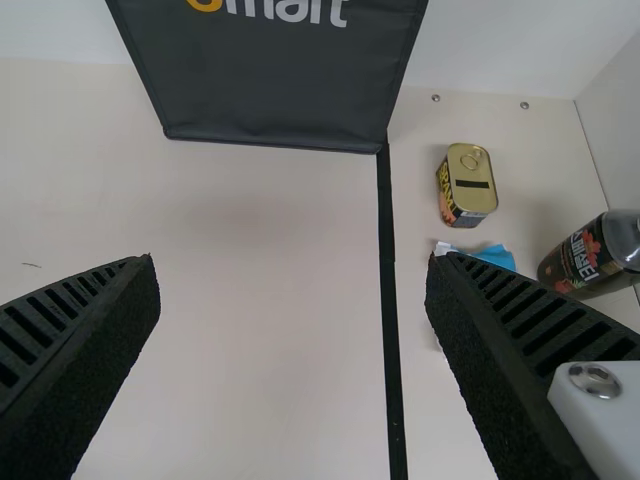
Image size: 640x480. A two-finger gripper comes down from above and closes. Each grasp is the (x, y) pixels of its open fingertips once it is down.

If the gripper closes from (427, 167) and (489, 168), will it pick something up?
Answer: Yes

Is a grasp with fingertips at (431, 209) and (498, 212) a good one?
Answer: Yes

